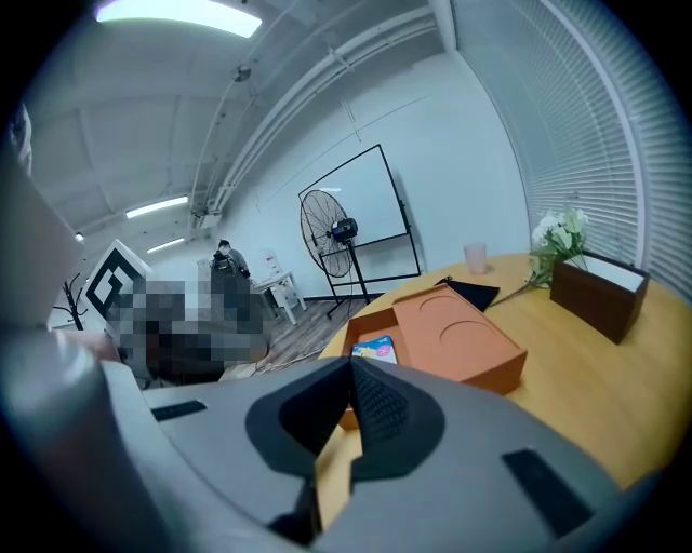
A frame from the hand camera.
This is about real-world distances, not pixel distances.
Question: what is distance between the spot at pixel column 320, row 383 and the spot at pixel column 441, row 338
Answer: around 0.22 meters

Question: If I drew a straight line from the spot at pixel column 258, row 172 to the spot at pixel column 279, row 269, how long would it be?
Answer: around 2.08 meters

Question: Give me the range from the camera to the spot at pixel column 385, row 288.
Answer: around 2.11 meters

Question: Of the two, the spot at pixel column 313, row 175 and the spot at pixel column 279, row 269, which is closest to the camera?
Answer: the spot at pixel column 313, row 175

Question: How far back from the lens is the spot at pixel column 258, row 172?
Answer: around 2.67 meters

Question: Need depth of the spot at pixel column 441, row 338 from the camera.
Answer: around 0.22 meters

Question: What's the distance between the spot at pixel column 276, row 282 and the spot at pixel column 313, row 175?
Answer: around 1.73 meters

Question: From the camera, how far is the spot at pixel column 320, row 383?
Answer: around 0.08 meters

